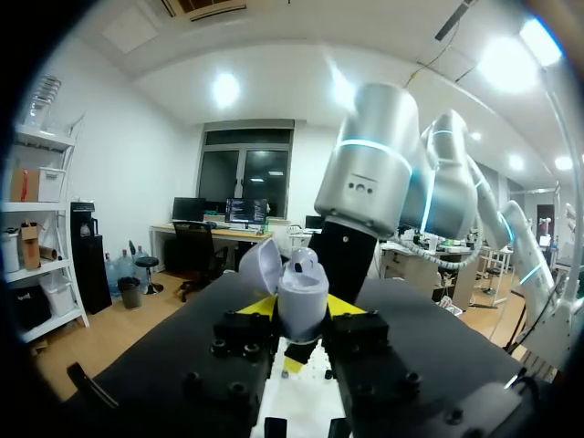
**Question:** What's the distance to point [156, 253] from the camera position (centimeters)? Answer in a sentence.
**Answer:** Point [156, 253] is at a depth of 218.4 centimeters.

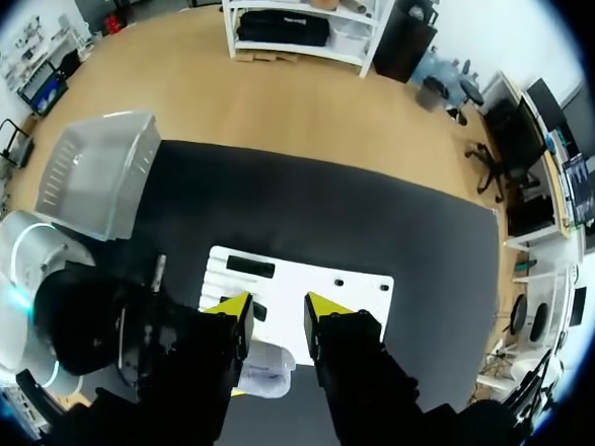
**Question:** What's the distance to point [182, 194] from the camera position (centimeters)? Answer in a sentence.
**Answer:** Point [182, 194] is at a depth of 32.7 centimeters.

